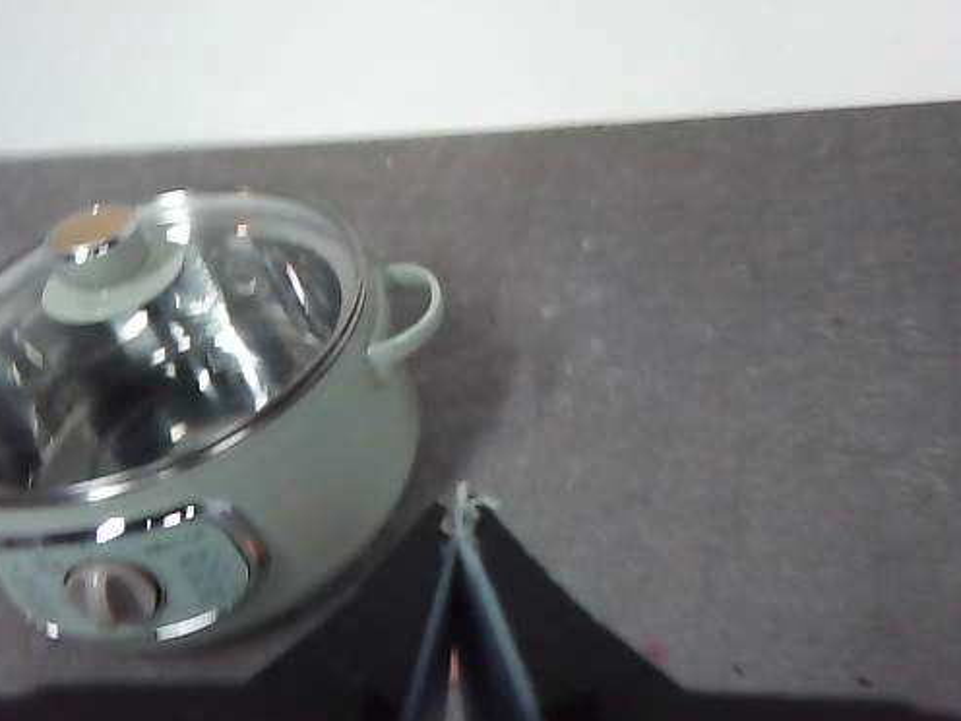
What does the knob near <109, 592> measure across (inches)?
1.5 in.
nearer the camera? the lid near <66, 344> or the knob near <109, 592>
The knob.
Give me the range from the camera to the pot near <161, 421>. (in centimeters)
54.4 cm.
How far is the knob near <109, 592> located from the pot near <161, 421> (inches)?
7.3 in.
